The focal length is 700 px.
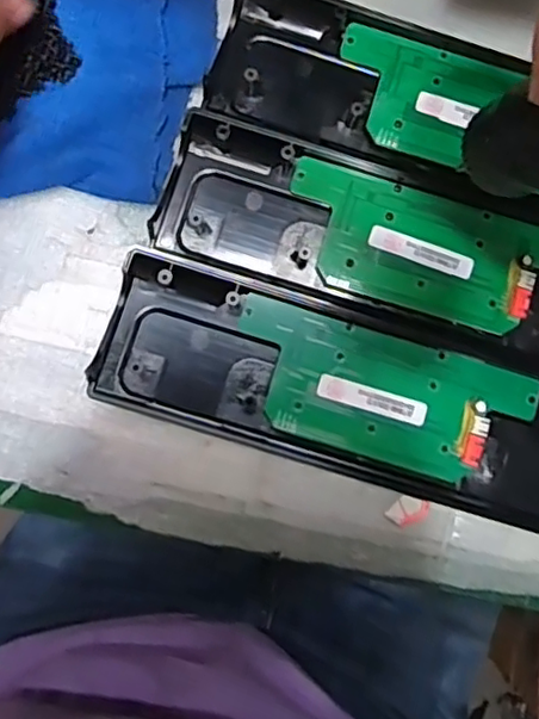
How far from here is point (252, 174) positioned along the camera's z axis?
1.056 feet

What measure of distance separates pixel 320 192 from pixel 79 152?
11.1 cm

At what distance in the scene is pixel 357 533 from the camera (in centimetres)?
32.7

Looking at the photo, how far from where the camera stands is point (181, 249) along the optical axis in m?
0.318

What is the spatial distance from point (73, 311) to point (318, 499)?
0.140m

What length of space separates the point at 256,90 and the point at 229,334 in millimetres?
117

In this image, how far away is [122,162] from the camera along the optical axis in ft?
1.028

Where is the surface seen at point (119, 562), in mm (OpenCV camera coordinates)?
(-100, 134, 500)

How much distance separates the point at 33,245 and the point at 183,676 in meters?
0.270

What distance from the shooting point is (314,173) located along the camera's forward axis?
0.314 meters

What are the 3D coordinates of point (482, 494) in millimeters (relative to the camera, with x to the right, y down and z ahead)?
(97, 60, 322)

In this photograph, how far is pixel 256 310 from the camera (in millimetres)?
314

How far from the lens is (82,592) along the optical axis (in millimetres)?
504

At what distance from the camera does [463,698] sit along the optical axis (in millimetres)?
535

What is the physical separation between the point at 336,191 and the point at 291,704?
32.0 cm

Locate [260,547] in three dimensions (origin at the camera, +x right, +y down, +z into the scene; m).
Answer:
(-0.003, 0.083, 0.329)

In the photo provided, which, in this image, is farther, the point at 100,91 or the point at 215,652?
the point at 215,652

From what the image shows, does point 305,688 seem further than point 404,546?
Yes

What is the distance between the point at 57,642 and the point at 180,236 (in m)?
0.295

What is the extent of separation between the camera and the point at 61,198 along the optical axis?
1.042ft

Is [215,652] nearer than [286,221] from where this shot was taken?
No
